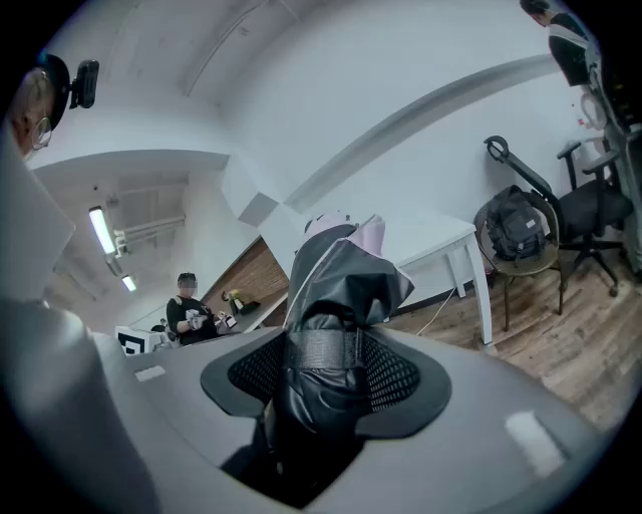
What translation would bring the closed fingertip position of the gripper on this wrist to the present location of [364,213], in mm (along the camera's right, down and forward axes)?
(357, -379, 1063)

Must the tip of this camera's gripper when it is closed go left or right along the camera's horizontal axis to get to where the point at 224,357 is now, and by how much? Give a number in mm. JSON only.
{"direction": "left", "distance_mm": 34}

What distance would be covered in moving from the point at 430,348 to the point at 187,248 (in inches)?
152.59

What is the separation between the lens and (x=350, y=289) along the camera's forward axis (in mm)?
84

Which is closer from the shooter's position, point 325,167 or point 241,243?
point 325,167

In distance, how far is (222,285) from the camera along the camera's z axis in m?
2.606

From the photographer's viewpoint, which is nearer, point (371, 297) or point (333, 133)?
point (371, 297)

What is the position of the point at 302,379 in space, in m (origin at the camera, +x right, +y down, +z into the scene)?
(-0.010, 0.071, 0.070)

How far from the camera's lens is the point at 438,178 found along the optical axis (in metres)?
0.854

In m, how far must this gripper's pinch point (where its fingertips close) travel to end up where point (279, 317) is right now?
2.425

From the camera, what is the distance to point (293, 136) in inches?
40.36

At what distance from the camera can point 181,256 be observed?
116.19 inches

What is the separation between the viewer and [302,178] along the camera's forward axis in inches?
44.04

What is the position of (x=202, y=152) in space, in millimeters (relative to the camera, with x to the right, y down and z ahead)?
(-1002, -858, 935)

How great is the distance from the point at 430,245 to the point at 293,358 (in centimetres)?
68.0

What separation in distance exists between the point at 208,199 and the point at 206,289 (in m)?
2.035

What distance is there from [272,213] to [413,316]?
1.614 meters

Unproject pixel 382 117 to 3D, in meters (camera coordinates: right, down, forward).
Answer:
(0.403, -0.890, 0.752)

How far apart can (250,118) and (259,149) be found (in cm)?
37.1

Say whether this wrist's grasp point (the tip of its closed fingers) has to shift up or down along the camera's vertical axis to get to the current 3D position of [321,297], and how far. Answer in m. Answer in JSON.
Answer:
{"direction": "up", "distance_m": 0.029}

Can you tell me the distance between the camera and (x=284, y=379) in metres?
0.073

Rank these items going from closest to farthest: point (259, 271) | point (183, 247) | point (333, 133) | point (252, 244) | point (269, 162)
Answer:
point (333, 133) < point (269, 162) < point (252, 244) < point (259, 271) < point (183, 247)

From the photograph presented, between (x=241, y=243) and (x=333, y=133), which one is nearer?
(x=333, y=133)

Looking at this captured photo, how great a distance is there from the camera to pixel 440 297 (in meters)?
1.114

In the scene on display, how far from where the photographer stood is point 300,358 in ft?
0.251

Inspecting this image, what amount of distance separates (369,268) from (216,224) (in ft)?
7.788

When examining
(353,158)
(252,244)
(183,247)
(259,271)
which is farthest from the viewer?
(183,247)
